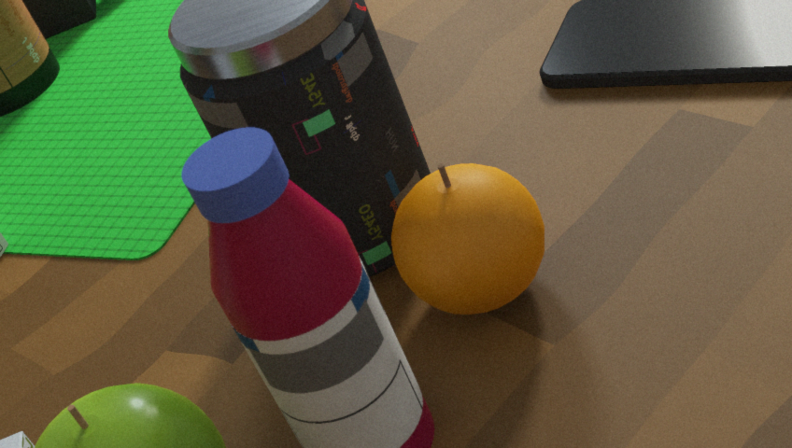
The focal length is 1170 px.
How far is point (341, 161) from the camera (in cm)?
46.6
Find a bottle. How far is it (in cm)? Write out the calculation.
Location: (303, 301)
Edges: (235, 332), (365, 271)
Size in the image = √((365 - 235)² + (332 - 271)²) = 144 px
True size ≈ 4.7 cm
Distance = focal length × true size / size in the image = 1170 × 4.7 / 144 = 38.2 cm
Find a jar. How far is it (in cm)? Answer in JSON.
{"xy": [308, 103], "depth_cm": 44.7}
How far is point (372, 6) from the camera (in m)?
0.697
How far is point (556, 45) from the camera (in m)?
0.586
